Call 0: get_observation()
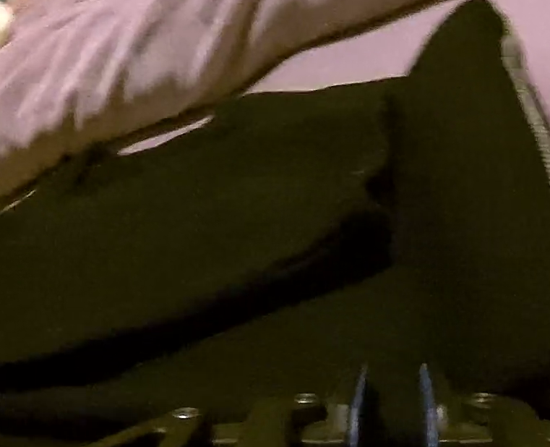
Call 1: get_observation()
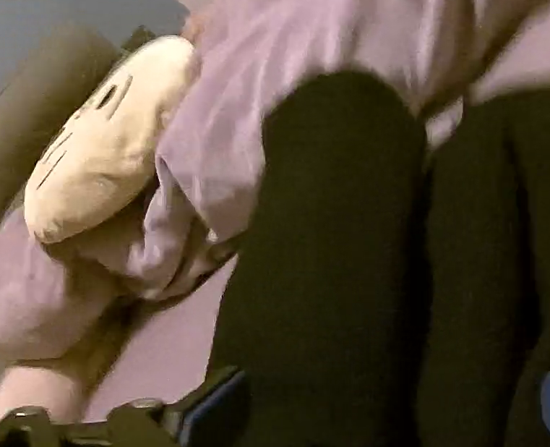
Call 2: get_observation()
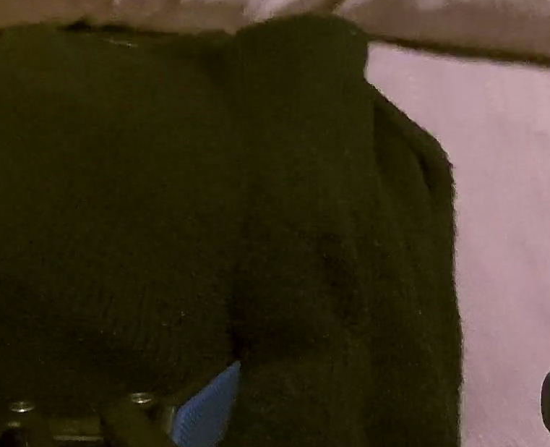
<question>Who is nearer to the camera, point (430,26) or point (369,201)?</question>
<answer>Point (369,201).</answer>
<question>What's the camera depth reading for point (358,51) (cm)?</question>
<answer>25.3 cm.</answer>
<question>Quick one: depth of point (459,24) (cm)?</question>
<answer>40.7 cm.</answer>
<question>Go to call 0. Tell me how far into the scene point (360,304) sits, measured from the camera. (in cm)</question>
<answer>19.1 cm.</answer>
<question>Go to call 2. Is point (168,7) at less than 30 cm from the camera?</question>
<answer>No.</answer>
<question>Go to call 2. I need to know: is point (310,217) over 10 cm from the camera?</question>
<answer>Yes.</answer>
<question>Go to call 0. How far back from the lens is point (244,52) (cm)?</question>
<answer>46.1 cm.</answer>
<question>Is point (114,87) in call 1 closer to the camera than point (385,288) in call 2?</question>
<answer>No.</answer>
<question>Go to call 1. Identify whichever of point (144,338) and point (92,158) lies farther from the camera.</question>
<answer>Point (144,338).</answer>
